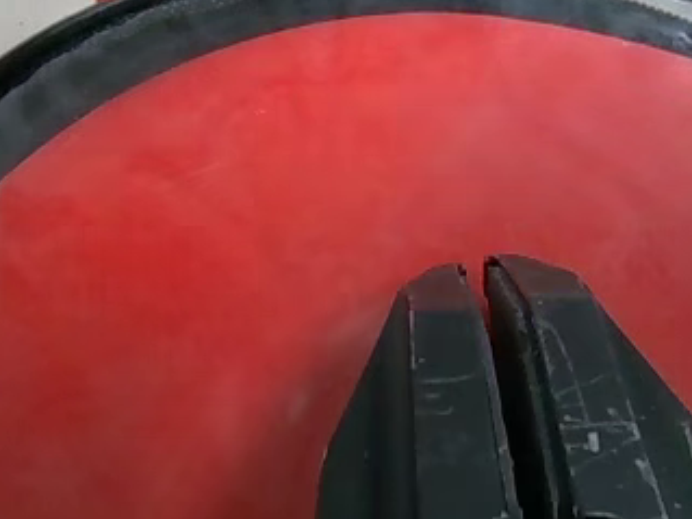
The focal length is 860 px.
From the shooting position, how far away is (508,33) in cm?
14.4

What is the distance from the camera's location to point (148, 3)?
14.6cm

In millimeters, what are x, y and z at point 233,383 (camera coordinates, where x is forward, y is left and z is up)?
(103, 13, -15)

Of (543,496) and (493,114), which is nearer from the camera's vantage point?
(543,496)

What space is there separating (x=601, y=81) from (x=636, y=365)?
78 millimetres

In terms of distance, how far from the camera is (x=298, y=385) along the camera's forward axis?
104 mm

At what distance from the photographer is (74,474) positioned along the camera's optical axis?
0.099m

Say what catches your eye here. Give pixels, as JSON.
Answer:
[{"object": "window", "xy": [183, 318]}]

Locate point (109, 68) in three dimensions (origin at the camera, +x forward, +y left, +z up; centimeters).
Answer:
(14.1, 3.9, 3.2)

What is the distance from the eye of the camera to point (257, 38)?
14.5 cm

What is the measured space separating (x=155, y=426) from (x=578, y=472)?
0.177ft

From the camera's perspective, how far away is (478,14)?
147mm

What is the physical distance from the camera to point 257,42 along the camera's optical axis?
0.145 m

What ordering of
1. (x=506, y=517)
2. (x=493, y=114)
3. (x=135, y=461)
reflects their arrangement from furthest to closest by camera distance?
(x=493, y=114) > (x=135, y=461) > (x=506, y=517)

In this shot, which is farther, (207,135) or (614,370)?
(207,135)

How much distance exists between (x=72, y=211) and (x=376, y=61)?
0.054 metres

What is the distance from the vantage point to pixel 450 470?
6.5 centimetres
